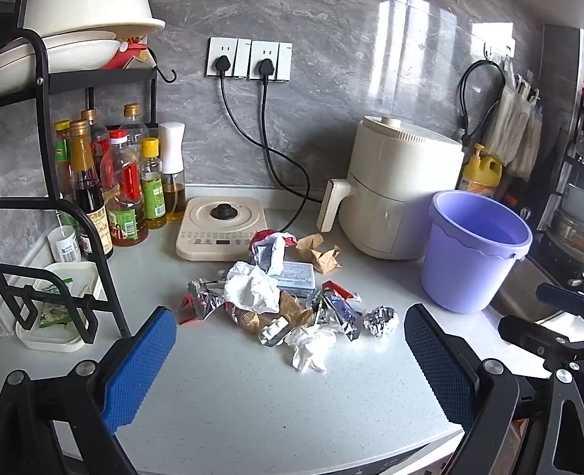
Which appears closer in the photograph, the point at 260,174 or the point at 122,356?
the point at 122,356

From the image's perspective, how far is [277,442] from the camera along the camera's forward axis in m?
0.25

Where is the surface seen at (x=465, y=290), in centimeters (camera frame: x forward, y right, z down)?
(40.6, 28.4, 8.8)

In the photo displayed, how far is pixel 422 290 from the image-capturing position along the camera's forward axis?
1.621ft

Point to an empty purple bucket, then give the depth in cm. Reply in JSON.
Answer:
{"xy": [471, 250], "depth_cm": 36.0}

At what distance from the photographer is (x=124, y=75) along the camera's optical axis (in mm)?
317

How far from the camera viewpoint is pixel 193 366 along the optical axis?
315mm

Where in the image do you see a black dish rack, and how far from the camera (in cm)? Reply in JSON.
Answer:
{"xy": [48, 152], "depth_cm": 18.3}

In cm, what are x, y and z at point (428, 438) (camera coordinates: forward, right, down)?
(25.2, 16.2, 23.9)

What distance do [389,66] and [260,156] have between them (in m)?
0.38

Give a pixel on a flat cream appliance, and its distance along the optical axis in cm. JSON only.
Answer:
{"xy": [221, 234], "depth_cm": 52.4}

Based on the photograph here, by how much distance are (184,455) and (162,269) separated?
0.32 meters

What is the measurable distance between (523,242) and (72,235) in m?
0.77

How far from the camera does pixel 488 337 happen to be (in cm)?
39.3

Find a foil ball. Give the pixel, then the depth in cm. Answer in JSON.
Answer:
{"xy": [381, 321], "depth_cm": 37.8}

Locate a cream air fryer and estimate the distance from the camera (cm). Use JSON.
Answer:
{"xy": [401, 189], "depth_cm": 47.7}

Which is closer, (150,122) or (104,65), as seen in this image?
(104,65)

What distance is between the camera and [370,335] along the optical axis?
397 millimetres

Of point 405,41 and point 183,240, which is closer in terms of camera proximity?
point 183,240

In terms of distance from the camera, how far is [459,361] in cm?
7.1

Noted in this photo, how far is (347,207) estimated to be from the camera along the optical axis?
0.59m

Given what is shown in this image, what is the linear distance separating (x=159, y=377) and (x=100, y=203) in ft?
1.00
